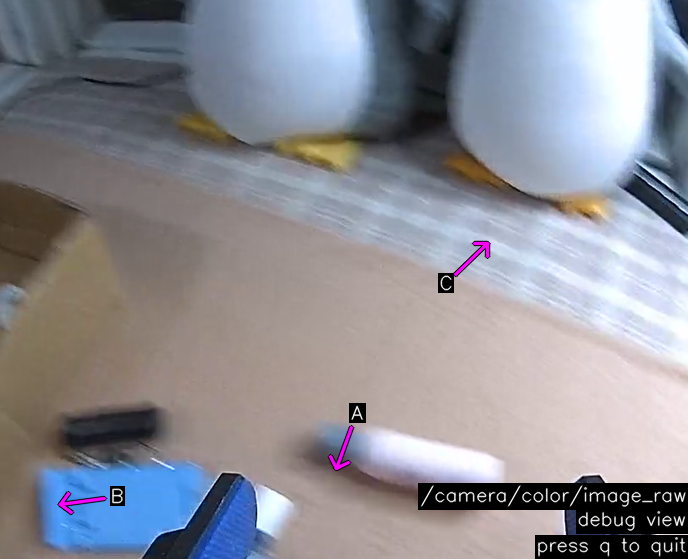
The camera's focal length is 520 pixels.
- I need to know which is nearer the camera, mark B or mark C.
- Closer: mark B
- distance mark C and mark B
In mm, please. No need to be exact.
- roughly 262 mm
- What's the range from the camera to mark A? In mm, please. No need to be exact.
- The depth is 212 mm.
